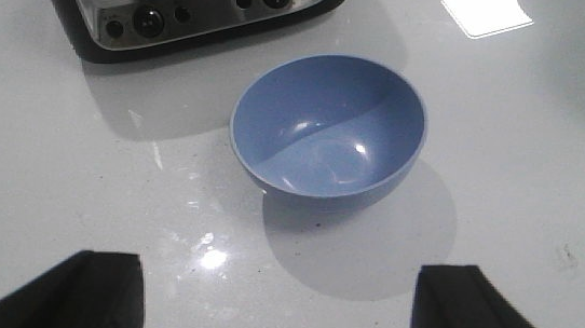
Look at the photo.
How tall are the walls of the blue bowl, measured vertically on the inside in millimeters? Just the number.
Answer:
55
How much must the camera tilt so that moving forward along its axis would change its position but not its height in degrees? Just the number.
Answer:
51
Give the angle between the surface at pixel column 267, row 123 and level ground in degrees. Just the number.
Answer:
67
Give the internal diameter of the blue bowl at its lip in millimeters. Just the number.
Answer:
129
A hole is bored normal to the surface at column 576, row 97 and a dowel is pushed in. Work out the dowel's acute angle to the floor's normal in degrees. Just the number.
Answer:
0
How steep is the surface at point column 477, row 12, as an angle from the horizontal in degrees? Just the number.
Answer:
0
